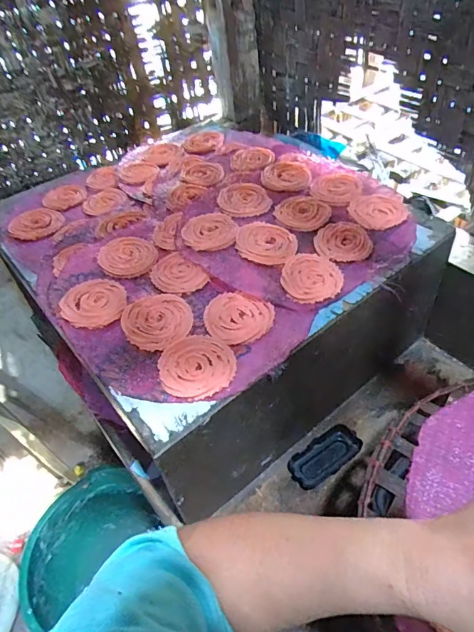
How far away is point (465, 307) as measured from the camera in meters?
0.720

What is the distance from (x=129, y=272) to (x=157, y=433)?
25.2 cm

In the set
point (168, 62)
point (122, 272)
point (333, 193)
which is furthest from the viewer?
point (168, 62)

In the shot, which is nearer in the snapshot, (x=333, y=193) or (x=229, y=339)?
(x=229, y=339)

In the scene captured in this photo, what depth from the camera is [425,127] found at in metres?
0.813

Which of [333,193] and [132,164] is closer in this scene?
[333,193]

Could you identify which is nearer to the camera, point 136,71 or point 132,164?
point 132,164

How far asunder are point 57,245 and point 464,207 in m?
0.783

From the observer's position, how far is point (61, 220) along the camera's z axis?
2.367ft

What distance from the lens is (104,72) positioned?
3.187 ft

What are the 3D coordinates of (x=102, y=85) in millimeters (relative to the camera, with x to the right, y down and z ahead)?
(-305, -523, 981)

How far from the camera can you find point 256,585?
0.265 m

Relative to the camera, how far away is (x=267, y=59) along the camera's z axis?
1.060 meters

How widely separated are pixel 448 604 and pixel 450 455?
0.247 metres

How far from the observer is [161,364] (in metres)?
0.497

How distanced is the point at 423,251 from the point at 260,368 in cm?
29.6

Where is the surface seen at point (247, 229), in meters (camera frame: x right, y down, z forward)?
(0.015, -0.125, 0.624)

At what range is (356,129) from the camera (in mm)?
1097

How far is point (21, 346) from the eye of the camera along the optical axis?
3.535ft

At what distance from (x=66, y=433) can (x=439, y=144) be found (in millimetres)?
1324

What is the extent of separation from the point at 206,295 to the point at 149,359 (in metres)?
0.117

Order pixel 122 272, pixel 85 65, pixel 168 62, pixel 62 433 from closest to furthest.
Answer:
1. pixel 122 272
2. pixel 85 65
3. pixel 168 62
4. pixel 62 433

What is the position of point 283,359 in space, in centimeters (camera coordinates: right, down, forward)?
(5.4, 5.0, 49.7)
